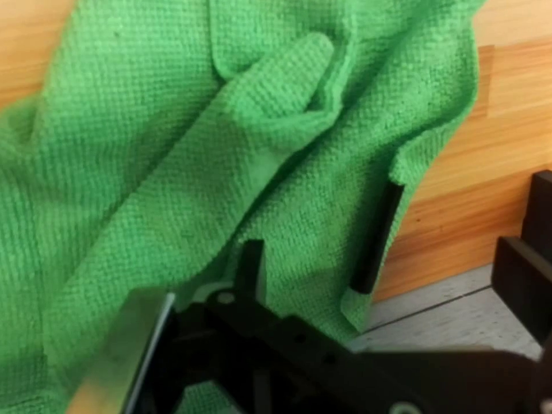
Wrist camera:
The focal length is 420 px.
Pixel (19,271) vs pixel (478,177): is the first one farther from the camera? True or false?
False.
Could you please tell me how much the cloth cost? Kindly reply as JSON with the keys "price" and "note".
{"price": null, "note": "The price can't be told from the photo."}
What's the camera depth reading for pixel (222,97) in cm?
12.4 cm.
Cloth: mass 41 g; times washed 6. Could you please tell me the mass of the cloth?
The mass of the cloth is 41 g.
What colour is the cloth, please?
Bright green
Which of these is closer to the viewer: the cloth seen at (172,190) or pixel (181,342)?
Pixel (181,342).
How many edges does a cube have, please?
Twelve edges
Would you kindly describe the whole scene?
A crumpled, textured fabric lies across a wooden surface, with a small dark strip near one of its edges. Black gripper parts show along the bottom and right of the view, and a paler grey surface is visible at the lower right.
